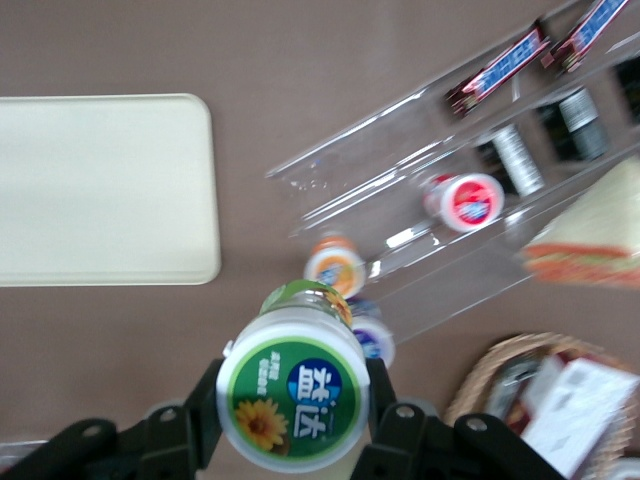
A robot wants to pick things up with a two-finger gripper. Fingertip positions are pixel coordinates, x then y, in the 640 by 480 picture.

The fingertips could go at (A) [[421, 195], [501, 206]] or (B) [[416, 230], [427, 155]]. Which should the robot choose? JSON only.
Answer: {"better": "A", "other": "slips"}

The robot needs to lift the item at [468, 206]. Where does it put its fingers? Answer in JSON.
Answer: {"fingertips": [[452, 237], [471, 164]]}

